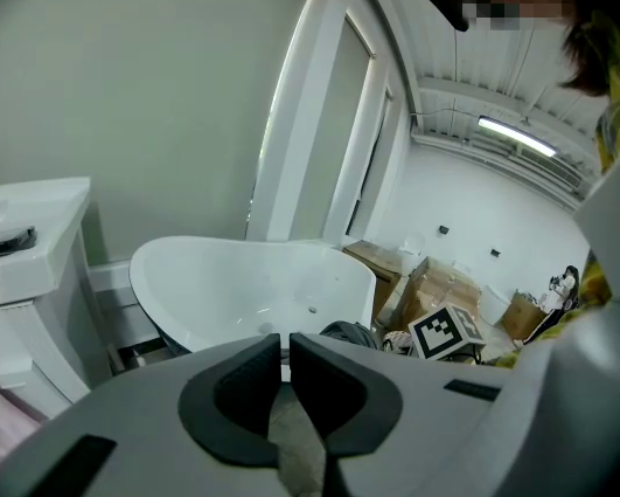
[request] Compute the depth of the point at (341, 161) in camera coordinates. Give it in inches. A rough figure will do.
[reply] Roughly 63 inches
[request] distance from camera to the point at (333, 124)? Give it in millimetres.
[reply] Roughly 1294 millimetres
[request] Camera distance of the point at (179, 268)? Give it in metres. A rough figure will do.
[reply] Roughly 0.54 metres
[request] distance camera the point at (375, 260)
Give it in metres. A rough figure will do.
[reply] Roughly 1.37 metres
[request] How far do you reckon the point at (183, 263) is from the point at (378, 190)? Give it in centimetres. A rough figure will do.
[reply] Roughly 241 centimetres
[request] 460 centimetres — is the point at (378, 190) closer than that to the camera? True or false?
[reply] True
